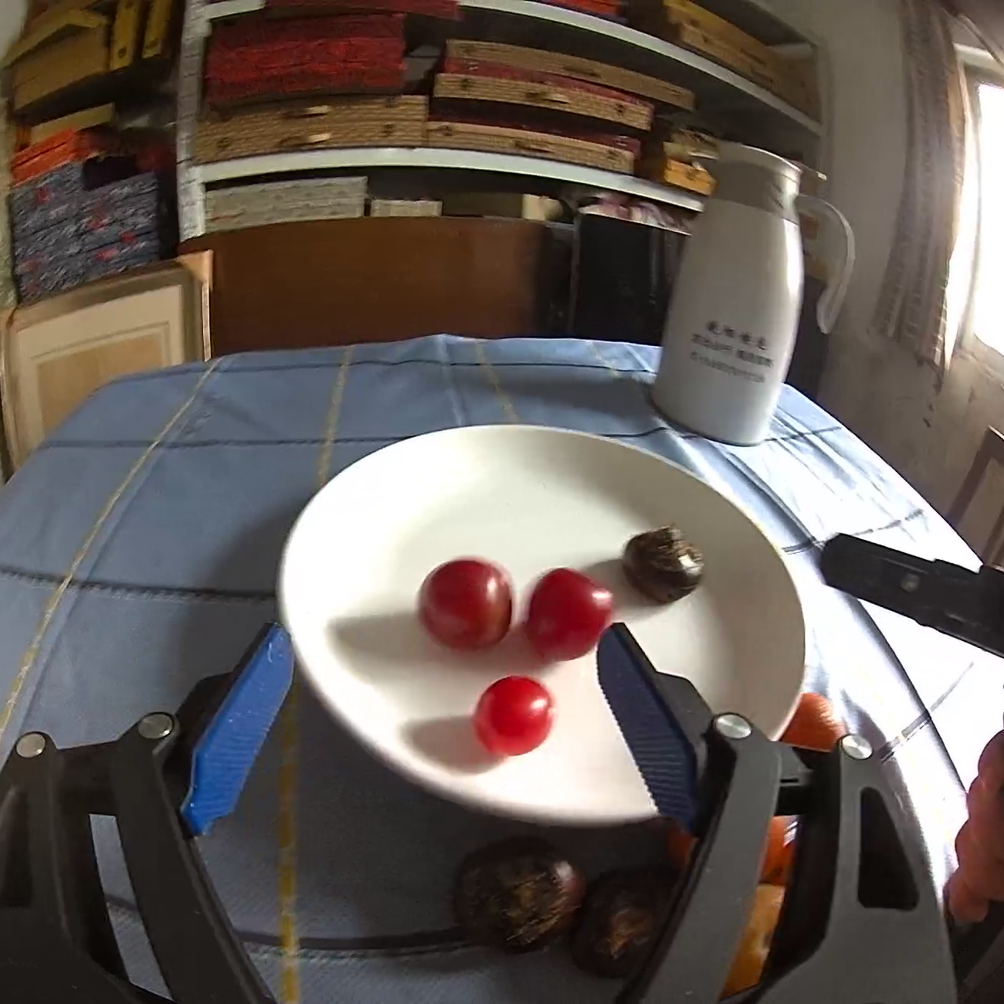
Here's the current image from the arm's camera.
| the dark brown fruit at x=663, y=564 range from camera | 22 cm |
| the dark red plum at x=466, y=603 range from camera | 18 cm |
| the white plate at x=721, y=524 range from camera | 25 cm |
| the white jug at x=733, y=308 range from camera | 34 cm |
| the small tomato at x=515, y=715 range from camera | 14 cm |
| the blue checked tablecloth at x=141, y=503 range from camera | 28 cm |
